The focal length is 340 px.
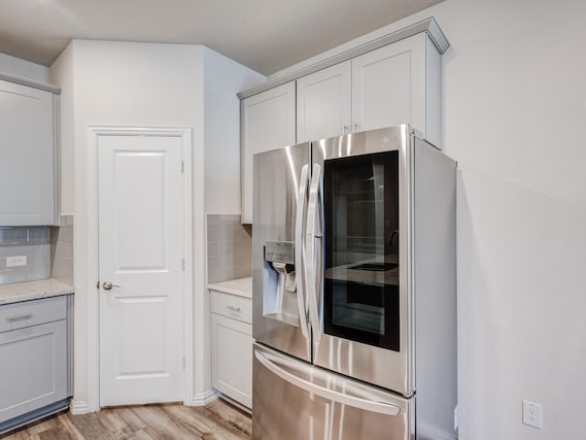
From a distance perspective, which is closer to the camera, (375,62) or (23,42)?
(375,62)

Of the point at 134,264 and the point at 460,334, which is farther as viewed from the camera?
the point at 134,264

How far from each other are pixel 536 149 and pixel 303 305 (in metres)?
1.42

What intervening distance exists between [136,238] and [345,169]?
1.80 metres

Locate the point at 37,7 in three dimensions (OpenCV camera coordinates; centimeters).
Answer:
(-160, -133, 215)

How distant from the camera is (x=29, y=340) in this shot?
237cm

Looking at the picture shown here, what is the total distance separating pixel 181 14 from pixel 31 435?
2.93 m

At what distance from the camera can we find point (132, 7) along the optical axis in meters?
2.15

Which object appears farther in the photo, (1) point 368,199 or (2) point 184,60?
(2) point 184,60

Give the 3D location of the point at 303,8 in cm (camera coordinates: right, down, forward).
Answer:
(7, -134, 215)

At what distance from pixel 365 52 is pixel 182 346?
243 cm

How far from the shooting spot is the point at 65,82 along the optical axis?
2.68 m

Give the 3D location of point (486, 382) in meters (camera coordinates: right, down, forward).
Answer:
(1.07, 0.90, 1.85)

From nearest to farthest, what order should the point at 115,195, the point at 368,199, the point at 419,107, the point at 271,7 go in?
the point at 368,199, the point at 419,107, the point at 271,7, the point at 115,195

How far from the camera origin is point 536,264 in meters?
1.71

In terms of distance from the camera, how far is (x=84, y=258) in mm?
2519

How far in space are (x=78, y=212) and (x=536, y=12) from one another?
122 inches

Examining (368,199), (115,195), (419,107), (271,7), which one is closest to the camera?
(368,199)

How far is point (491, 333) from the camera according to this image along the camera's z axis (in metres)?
1.84

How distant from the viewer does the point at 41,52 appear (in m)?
2.74

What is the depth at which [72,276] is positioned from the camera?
2.57m

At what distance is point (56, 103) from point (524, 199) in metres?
3.36

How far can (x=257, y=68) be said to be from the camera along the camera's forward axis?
3.04 m
